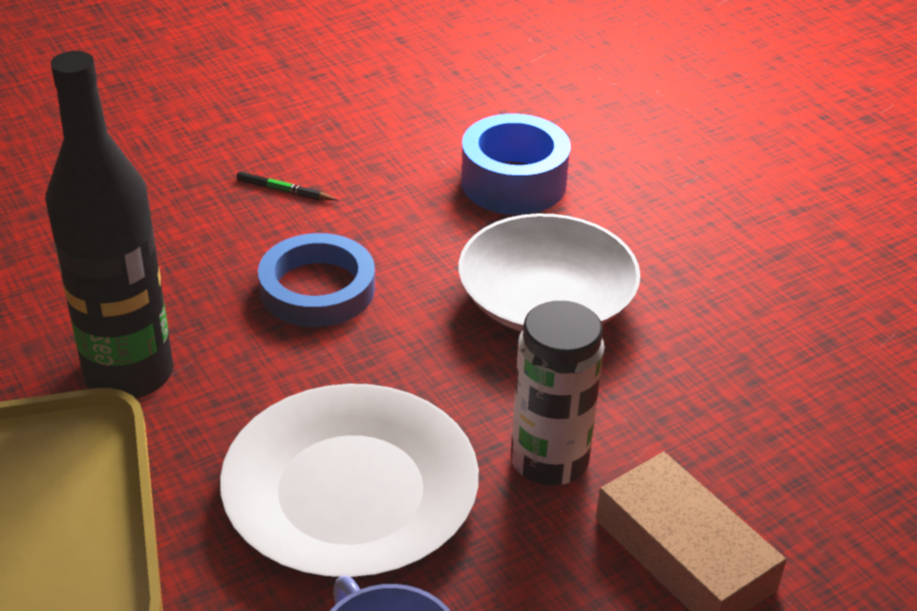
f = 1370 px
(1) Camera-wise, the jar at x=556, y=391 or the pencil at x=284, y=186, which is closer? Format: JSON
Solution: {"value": "jar"}
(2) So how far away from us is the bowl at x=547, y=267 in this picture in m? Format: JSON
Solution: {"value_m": 1.28}
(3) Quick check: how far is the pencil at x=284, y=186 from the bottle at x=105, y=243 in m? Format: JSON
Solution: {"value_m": 0.35}
